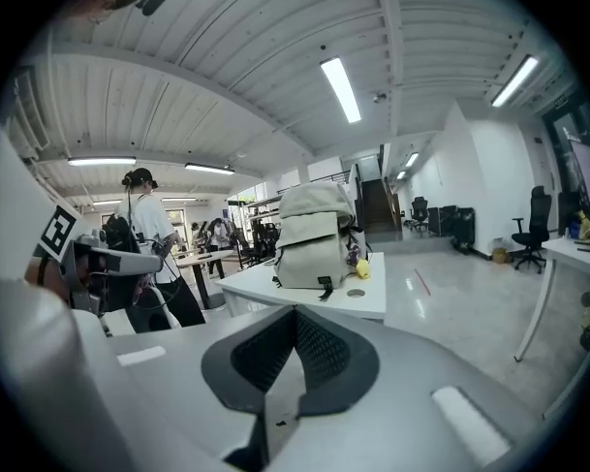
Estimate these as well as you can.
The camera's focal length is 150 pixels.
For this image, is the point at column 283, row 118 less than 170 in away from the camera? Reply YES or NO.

YES.

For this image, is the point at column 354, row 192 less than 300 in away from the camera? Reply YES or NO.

YES.

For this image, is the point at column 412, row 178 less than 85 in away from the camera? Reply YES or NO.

NO.

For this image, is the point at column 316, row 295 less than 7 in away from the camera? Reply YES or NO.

NO.

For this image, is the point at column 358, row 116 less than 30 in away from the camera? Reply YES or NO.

NO.

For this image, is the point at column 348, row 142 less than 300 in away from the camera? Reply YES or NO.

YES.

